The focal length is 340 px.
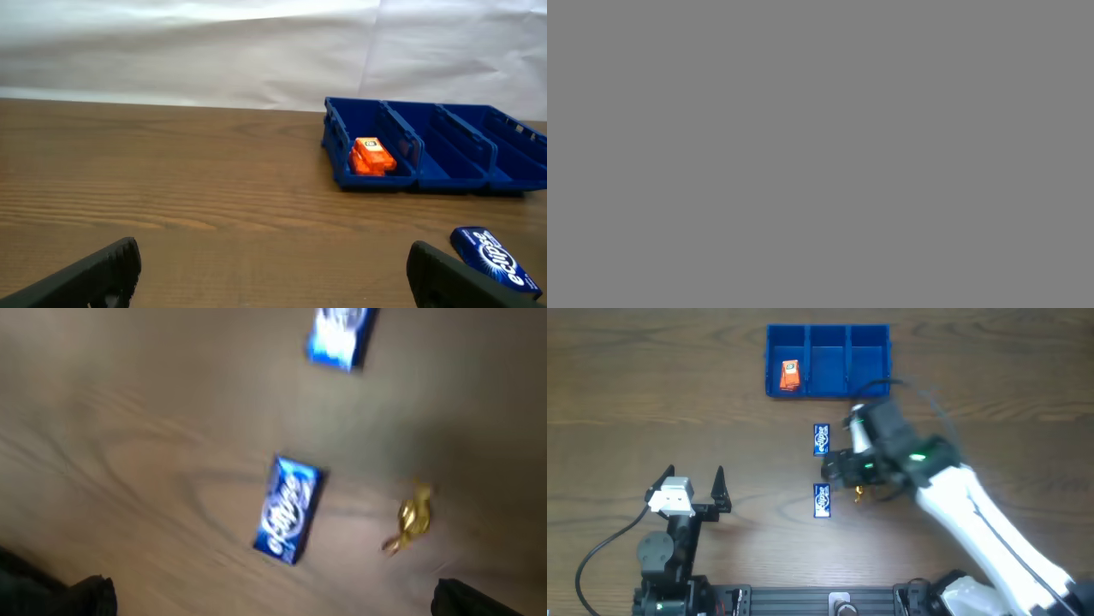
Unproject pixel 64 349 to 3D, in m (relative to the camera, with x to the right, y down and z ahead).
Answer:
(-0.210, -0.113, 0.348)

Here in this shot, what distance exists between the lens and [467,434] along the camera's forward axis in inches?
8.85

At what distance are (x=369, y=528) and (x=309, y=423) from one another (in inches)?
3.57

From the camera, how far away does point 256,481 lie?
283 millimetres

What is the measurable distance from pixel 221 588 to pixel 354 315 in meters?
0.243

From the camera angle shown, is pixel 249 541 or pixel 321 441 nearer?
pixel 321 441

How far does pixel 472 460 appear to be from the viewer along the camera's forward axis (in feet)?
0.738

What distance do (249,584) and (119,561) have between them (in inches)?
5.77

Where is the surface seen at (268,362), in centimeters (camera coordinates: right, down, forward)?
(-0.4, -7.8, 27.1)

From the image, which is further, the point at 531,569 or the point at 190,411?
the point at 190,411

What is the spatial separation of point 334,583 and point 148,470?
19.4cm

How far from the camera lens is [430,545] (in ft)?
0.779

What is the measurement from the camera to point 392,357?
237 mm

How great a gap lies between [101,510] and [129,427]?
0.093 metres

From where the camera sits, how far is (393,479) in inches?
9.60

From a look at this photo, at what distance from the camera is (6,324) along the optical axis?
37.6 centimetres

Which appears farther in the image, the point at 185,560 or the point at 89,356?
the point at 89,356

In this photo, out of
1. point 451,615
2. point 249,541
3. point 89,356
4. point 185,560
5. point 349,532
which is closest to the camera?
point 451,615

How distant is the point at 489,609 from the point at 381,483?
0.175m

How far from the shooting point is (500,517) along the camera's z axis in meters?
0.221

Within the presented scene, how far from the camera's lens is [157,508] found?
1.055 feet

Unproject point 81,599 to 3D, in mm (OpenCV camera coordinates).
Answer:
(-46, 33, 81)

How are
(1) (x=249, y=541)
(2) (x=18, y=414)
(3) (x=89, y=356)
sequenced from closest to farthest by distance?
(1) (x=249, y=541)
(3) (x=89, y=356)
(2) (x=18, y=414)
